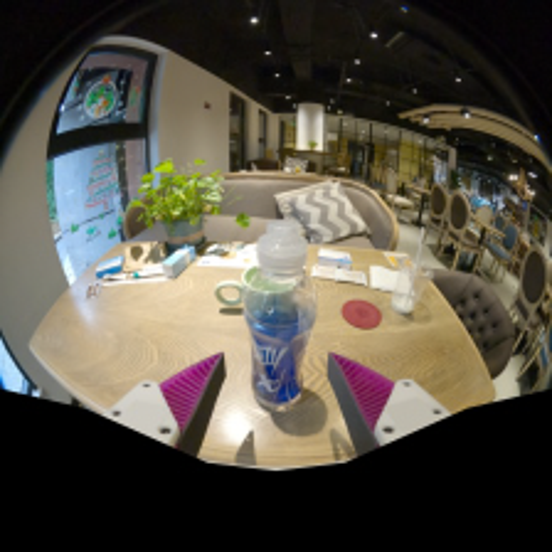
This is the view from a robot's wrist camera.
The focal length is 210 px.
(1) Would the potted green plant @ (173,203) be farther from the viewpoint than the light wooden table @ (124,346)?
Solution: yes
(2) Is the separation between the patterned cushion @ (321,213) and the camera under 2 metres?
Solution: yes
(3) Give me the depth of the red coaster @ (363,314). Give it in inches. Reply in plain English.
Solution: The distance from the camera to the red coaster @ (363,314) is 16.9 inches.
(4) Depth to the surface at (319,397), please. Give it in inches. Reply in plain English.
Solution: Looking through the camera, the surface at (319,397) is about 10.7 inches away.
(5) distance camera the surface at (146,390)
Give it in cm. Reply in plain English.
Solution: Relative to the camera, the surface at (146,390) sits at a depth of 8.3 centimetres.
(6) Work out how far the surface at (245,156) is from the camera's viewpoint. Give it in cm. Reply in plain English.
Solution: The surface at (245,156) appears at a camera distance of 424.9 centimetres.
